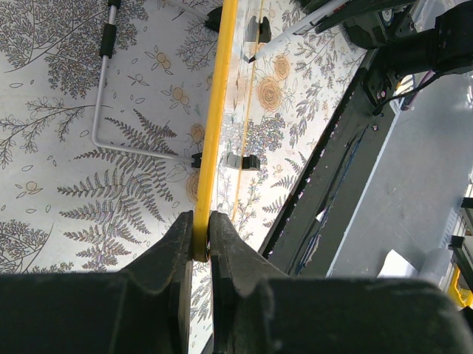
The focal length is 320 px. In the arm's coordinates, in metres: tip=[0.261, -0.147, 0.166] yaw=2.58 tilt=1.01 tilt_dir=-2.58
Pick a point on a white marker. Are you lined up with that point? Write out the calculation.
White marker: pixel (298, 29)
Going straight down, the gripper lands at: (107, 201)
Offset right in the picture: about 0.102 m
Offset up in the picture: about 0.129 m
Picture right, in the arm's axes = (cos(yaw), sin(yaw)) = (cos(2.58), sin(2.58)) = (-0.846, 0.533)
Picture up, in the arm's axes = (-sin(yaw), cos(yaw)) = (-0.533, -0.846)
Move = offset right * picture right + offset up * picture up = 0.102 * (-0.846, 0.533) + 0.129 * (-0.533, -0.846) = (-0.155, -0.055) m
New position = tip + move = (0.261, -0.147) + (-0.155, -0.055) = (0.106, -0.202) m
Length of the move = sqrt((-0.155)^2 + (-0.055)^2) = 0.164 m
Lined up (within 0.02 m)? 0.164 >= 0.02, so no
